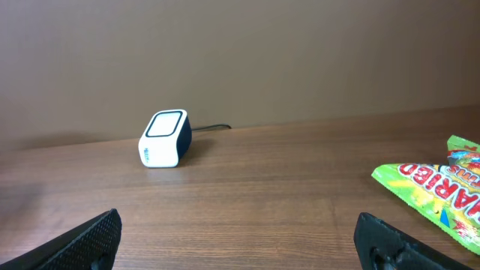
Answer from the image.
Prompt: How far left or right should I steer the arm to line up with the candy bag @ (x=437, y=188)? A rough figure will do. Answer in a sentence.
Response: Measured sideways from the fingers, the position of the candy bag @ (x=437, y=188) is 10 inches right.

Prompt: For this image, determine the depth of the candy bag @ (x=437, y=188). A rough figure will do. Answer in a sentence.
Response: By my estimate, the candy bag @ (x=437, y=188) is 12 inches from the camera.

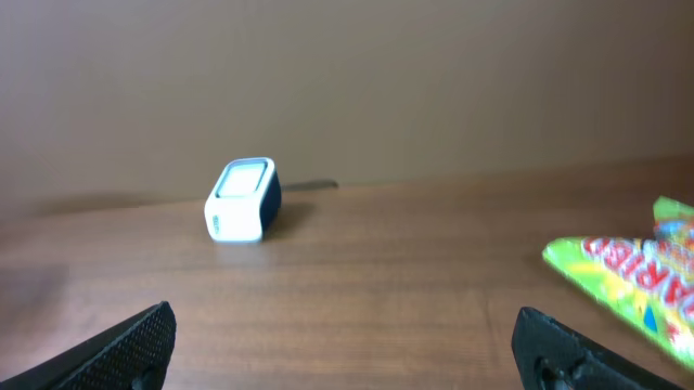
Prompt: How far left or right should I steer the arm to line up with the candy bag @ (x=634, y=272)? A rough figure will do. Answer in a sentence.
Response: Measured sideways from the fingers, the position of the candy bag @ (x=634, y=272) is 10 inches right.

Prompt: For this image, determine the depth of the candy bag @ (x=634, y=272). A rough figure will do. Answer in a sentence.
Response: By my estimate, the candy bag @ (x=634, y=272) is 12 inches from the camera.

